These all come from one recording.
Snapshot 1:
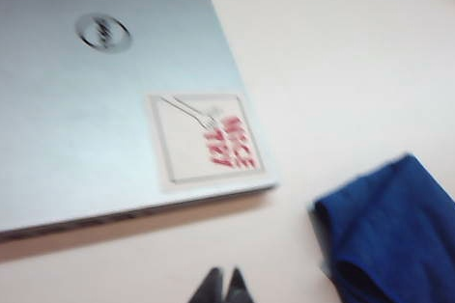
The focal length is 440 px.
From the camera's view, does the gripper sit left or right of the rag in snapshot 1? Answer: left
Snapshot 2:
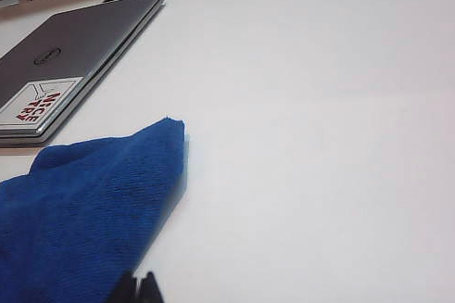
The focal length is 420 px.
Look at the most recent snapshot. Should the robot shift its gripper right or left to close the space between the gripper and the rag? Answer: left
